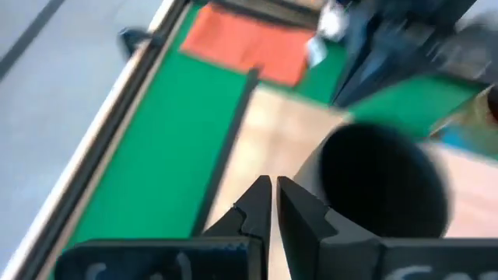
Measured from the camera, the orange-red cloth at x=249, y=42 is 49.3 cm away.
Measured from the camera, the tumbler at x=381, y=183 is 16.0 cm away.
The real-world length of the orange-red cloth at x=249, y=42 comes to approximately 23.0 cm.
